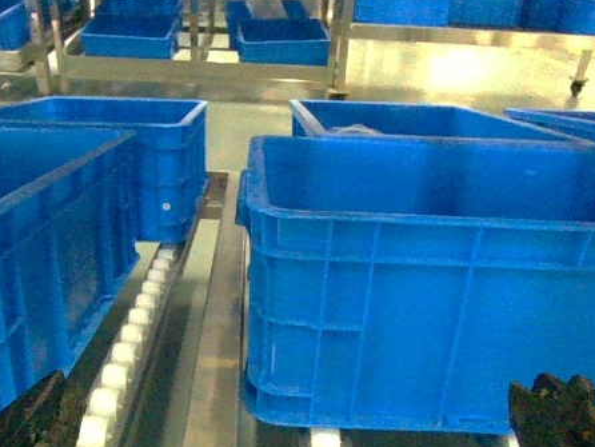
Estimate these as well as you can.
Tell me how far into the scene the spot at pixel (580, 132) sits, measured from the camera. (Unit: centimeters) Use a full sentence.
Looking through the camera, the spot at pixel (580, 132) is about 87.9 centimetres away.

What is the depth value of the spot at pixel (544, 388) in centimeters? Tell me briefly.
The spot at pixel (544, 388) sits 10.3 centimetres from the camera.

Nearer to camera: the spot at pixel (8, 196), or the spot at pixel (131, 191)? Use a full sentence.
Out of the spot at pixel (8, 196) and the spot at pixel (131, 191), closest to the camera is the spot at pixel (8, 196).

Tell me the distance between the camera and the box near (459, 290). (Unit: centimeters) Use a full sentence.
Measured from the camera, the box near (459, 290) is 34.4 centimetres away.

Can you tell how far the spot at pixel (312, 199) is from the camera in centimeters? Use a full sentence.
The picture puts the spot at pixel (312, 199) at a depth of 65.5 centimetres.

Give the depth of the spot at pixel (310, 148) relative to the camera. (Unit: centimeters) Use a full sentence.
The camera depth at the spot at pixel (310, 148) is 63.7 centimetres.

I'd like the distance from the camera to the spot at pixel (272, 251). (Unit: centimeters) Use a full sentence.
Seen from the camera, the spot at pixel (272, 251) lies at a depth of 33.3 centimetres.

